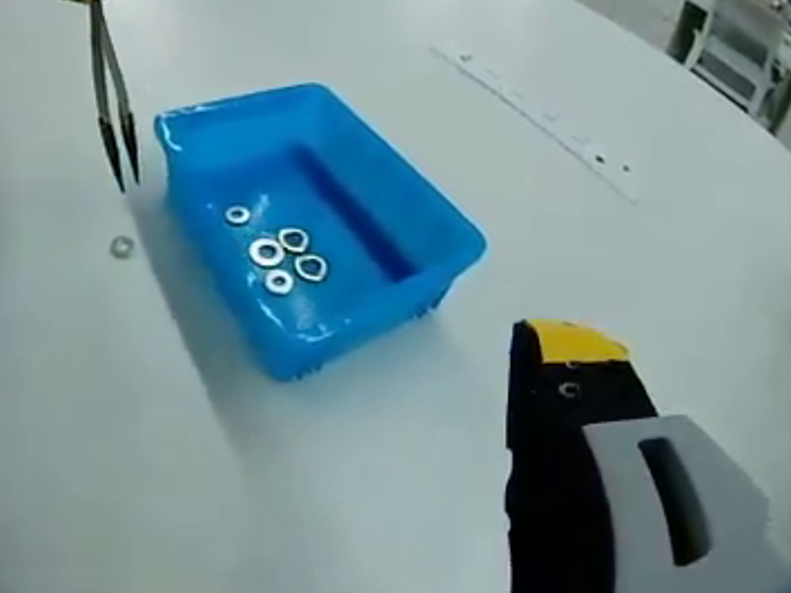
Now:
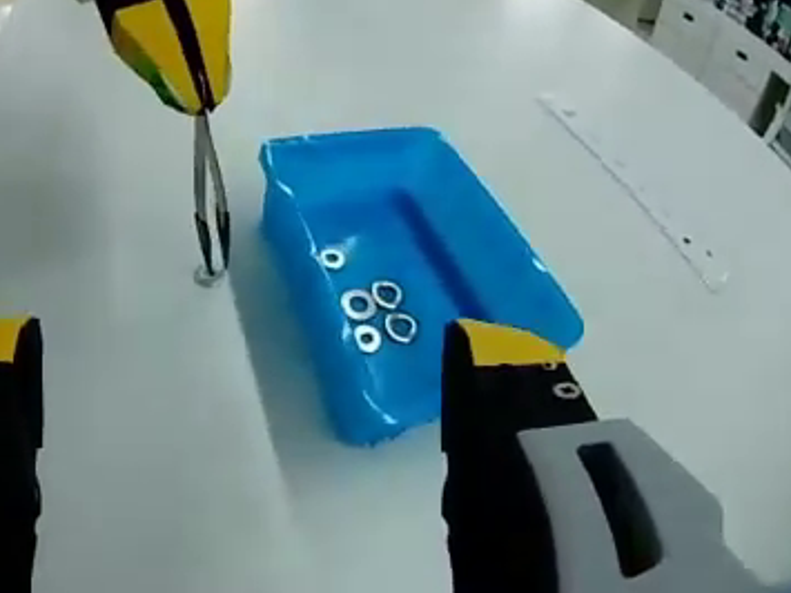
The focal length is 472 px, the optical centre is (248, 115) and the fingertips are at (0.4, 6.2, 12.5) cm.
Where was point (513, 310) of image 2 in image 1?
[416, 238]
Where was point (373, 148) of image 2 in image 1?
[264, 109]
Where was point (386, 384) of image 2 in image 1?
[303, 320]
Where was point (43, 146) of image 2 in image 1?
out of view
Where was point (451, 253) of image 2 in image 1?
[352, 195]
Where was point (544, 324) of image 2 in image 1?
[450, 247]
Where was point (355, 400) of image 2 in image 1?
[275, 338]
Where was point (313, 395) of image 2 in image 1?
[235, 340]
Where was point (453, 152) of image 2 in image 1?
[340, 103]
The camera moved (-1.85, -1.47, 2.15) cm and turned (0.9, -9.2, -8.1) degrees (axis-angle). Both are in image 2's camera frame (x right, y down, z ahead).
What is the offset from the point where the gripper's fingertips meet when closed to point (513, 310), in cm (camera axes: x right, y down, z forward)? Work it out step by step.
In image 1: (416, 238)
Lens distortion: too large to triangulate
Depth ≈ 20.7 cm
Right of the camera ≈ 14.1 cm
Down from the camera ≈ 10.4 cm
Offset = (right, down, depth) - fingertips = (14.1, 10.4, 20.7) - (0.4, 6.2, 12.5) = (13.7, 4.2, 8.2) cm
Between the fingers? no
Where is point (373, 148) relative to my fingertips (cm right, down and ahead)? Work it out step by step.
In image 1: (264, 109)
Lens distortion: too large to triangulate
Depth ≈ 28.5 cm
Right of the camera ≈ 7.7 cm
Down from the camera ≈ 2.0 cm
Offset = (right, down, depth) - fingertips = (7.7, 2.0, 28.5) - (0.4, 6.2, 12.5) = (7.3, -4.2, 16.0) cm
Between the fingers? no
